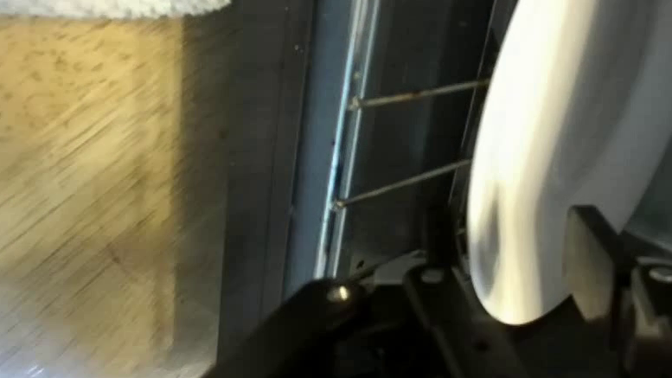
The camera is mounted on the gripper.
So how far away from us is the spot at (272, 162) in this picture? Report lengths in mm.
Seen from the camera, the spot at (272, 162) lies at a depth of 212 mm.
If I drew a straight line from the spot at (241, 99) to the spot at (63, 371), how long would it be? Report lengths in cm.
Measured point to point, the spot at (241, 99) and the spot at (63, 371) are 10.8 cm apart.
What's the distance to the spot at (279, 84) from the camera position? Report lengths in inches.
Relative to the camera, the spot at (279, 84) sits at a depth of 7.9 in.
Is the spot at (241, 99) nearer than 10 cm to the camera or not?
No.
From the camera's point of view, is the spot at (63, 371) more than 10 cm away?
Yes.
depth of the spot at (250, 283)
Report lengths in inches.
In this image, the depth of the spot at (250, 283) is roughly 9.1 in.
